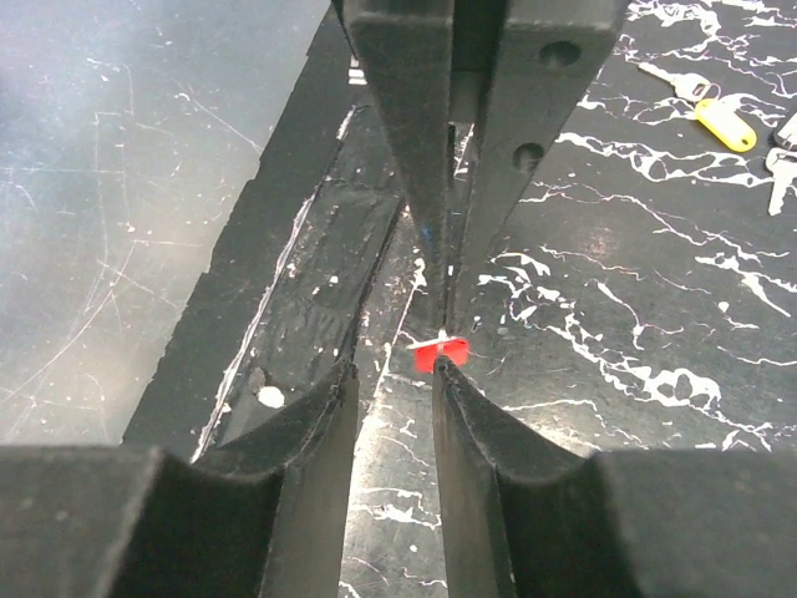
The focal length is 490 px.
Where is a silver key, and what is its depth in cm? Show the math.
Position in the image: (693, 86)
Endpoints: (642, 70), (707, 92)
Apparent span = √((707 - 642)² + (92 - 70)²) = 69 px
Physical span ≈ 5.0 cm
Distance from the camera = focal length · physical span / apparent span = 490 · 5.0 / 69 = 35.5 cm
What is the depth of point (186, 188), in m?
0.38
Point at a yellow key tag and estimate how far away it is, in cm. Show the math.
Position in the image: (717, 117)
Endpoints: (700, 101), (752, 147)
Apparent span = √((752 - 700)² + (147 - 101)²) = 69 px
Physical span ≈ 5.0 cm
Distance from the camera = focal length · physical span / apparent span = 490 · 5.0 / 69 = 35.5 cm
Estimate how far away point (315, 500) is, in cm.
7.5
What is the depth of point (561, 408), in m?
0.30
